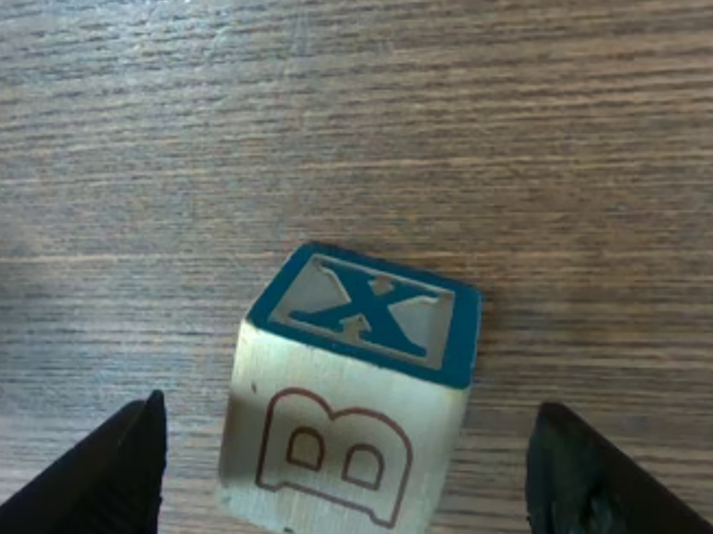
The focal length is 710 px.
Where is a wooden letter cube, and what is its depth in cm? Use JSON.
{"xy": [361, 327], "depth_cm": 9.3}
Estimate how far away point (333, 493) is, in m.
0.09
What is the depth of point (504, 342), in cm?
11.2
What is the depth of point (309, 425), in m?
0.09
